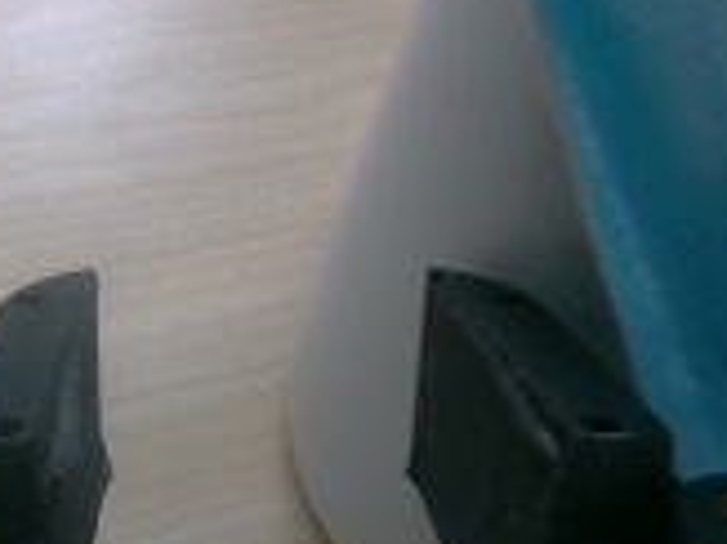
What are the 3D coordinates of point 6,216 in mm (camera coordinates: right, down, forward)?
(-72, -11, 186)

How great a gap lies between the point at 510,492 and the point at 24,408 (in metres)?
0.041

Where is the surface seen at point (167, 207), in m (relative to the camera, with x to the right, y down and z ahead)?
(-0.042, -0.014, 0.202)

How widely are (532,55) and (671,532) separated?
4.1 centimetres

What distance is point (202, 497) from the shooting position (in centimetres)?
16.4

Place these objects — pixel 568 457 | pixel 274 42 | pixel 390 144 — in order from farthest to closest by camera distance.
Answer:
pixel 274 42, pixel 390 144, pixel 568 457

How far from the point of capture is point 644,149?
88mm

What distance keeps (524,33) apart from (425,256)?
3.0 cm

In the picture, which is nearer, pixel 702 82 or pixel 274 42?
pixel 702 82

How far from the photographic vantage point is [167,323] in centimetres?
18.3

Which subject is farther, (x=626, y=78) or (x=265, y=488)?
(x=265, y=488)

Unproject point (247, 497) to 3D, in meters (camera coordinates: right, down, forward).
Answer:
(-0.020, 0.039, 0.167)

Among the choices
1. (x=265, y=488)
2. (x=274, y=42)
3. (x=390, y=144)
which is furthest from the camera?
(x=274, y=42)

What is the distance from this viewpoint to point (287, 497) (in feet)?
0.556

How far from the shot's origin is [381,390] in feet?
0.442

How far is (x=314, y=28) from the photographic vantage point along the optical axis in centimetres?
26.1

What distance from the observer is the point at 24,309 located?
0.303 feet

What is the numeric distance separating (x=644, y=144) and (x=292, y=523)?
0.335 feet

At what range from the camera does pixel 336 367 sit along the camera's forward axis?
0.150 meters

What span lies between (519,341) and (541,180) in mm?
15

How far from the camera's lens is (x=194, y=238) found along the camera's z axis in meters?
0.199

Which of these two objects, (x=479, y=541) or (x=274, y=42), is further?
(x=274, y=42)
